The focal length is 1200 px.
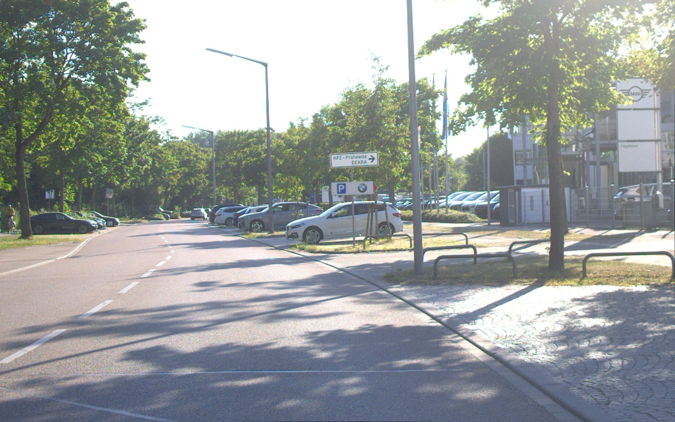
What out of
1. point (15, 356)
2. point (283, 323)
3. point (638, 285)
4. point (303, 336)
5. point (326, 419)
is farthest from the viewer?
point (638, 285)

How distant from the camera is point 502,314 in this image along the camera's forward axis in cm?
1567

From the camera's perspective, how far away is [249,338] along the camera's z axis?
13354mm

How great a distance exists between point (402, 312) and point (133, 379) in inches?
266

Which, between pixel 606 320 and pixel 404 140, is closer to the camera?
pixel 606 320

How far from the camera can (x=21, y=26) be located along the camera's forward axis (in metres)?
56.4

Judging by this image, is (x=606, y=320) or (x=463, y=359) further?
(x=606, y=320)

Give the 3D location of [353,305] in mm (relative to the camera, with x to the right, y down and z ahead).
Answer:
(261, 1439, 17647)

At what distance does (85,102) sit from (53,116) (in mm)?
2898

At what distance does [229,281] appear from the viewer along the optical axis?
75.3 feet

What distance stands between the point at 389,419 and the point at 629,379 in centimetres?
255

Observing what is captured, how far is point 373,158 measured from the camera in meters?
37.5

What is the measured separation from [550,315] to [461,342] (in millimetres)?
2696

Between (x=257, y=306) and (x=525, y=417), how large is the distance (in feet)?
30.8

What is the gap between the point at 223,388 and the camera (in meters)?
9.77

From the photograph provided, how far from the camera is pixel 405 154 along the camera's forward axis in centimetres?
3936

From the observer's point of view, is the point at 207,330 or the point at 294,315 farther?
the point at 294,315

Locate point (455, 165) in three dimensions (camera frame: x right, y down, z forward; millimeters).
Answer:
(6708, -2266, 67300)

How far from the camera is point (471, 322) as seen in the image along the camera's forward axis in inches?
590

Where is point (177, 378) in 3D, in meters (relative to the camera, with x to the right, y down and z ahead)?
(-1.37, 1.48, 10.45)

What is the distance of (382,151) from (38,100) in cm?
2238

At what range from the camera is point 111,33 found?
55832mm

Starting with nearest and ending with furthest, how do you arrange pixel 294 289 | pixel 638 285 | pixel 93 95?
pixel 638 285, pixel 294 289, pixel 93 95
